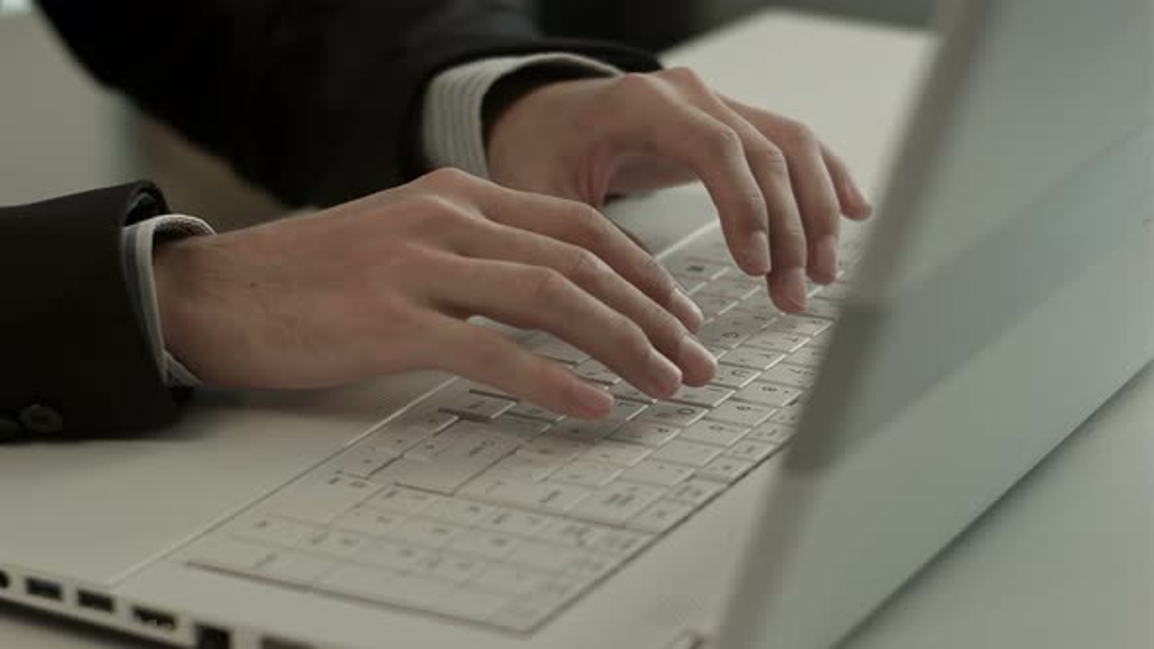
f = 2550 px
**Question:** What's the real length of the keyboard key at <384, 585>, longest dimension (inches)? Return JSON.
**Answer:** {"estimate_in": 1.4}

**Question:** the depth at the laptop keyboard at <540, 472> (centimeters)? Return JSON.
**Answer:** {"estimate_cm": 74.9}

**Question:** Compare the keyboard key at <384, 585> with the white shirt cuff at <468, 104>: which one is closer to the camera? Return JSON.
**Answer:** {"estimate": "keyboard key"}

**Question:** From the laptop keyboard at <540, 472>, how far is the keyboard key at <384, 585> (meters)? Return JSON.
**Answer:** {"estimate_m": 0.076}

